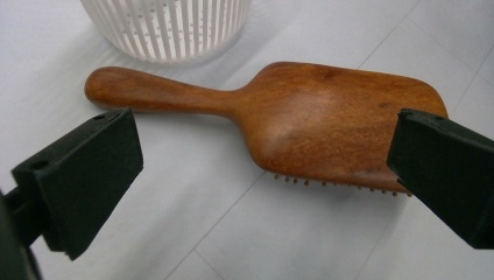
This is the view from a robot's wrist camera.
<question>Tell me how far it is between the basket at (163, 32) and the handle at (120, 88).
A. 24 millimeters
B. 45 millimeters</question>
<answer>B. 45 millimeters</answer>
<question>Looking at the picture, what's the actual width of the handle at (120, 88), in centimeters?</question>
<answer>2.2 centimeters</answer>
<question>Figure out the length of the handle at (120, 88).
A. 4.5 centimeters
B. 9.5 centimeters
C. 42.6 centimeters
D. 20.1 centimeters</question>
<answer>B. 9.5 centimeters</answer>
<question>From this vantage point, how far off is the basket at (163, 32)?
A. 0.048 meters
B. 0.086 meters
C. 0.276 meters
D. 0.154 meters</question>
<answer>D. 0.154 meters</answer>
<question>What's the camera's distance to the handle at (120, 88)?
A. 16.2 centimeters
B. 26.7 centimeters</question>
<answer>A. 16.2 centimeters</answer>
